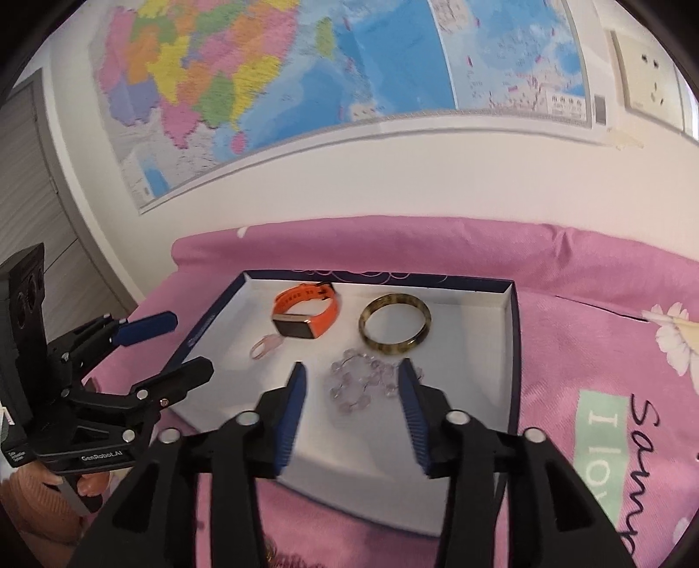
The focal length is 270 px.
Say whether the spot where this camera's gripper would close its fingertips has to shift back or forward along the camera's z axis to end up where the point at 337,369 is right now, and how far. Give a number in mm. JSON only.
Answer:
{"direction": "forward", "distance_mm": 81}

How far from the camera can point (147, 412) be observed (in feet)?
0.326

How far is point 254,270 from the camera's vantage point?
1.014 feet

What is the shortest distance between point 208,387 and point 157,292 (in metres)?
0.343

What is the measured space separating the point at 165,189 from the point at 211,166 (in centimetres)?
20.0

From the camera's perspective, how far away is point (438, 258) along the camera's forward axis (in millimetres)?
274

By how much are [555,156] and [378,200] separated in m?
0.201

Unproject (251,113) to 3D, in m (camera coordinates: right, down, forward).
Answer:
(-0.125, -0.239, 0.260)

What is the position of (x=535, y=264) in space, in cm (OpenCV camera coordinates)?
(18.8, -3.8, 22.4)

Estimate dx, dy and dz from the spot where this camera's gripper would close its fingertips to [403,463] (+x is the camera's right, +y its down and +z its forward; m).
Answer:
(0.032, 0.065, 0.015)

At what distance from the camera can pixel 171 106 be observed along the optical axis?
27.8 cm

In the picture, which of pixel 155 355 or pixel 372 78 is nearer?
pixel 372 78

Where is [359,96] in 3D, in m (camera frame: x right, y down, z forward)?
(0.008, -0.204, 0.208)

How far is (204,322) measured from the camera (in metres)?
0.268

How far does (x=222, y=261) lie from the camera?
446 mm

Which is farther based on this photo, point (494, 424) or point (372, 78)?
point (372, 78)

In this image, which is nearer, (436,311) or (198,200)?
(436,311)

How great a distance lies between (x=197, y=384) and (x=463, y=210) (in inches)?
11.11

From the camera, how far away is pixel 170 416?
0.213 m

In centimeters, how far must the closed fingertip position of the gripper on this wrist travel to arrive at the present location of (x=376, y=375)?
7.3

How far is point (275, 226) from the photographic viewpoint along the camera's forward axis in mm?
371

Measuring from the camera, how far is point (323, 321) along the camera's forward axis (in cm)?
23.7

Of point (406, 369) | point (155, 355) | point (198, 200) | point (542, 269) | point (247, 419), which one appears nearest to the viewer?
point (247, 419)

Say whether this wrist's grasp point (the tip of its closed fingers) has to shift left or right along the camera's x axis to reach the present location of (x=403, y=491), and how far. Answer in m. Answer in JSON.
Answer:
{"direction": "right", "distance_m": 0.030}

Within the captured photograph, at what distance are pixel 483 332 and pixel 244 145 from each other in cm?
36.1

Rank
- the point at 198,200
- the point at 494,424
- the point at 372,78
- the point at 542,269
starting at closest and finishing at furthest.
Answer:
the point at 494,424
the point at 372,78
the point at 542,269
the point at 198,200

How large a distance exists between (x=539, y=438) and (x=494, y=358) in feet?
0.411
